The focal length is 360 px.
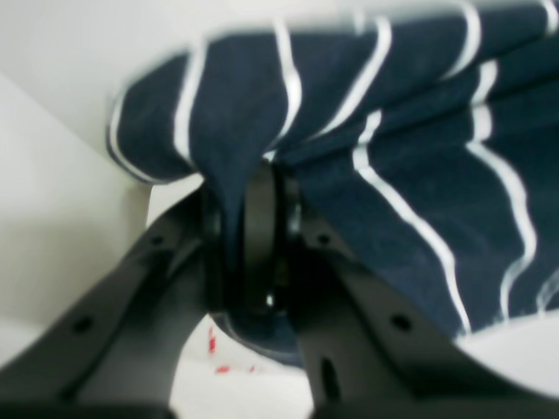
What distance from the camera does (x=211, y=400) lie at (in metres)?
0.459

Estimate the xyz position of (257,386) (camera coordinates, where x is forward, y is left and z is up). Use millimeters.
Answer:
(450, 28, -221)

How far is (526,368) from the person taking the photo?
0.383m

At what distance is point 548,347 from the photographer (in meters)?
0.383

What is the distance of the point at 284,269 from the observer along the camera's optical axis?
9.9cm

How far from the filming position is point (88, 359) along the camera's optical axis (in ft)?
0.175

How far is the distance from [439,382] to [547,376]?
42.2 cm

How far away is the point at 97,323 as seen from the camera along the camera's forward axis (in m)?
0.060

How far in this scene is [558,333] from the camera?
0.385 metres

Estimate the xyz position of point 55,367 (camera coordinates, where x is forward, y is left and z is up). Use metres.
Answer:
(0.052, 0.034, -0.024)

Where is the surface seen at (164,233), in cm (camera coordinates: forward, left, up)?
(9.1, 3.0, -0.6)

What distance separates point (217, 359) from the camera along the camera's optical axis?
0.482 meters

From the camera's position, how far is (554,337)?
0.385 metres
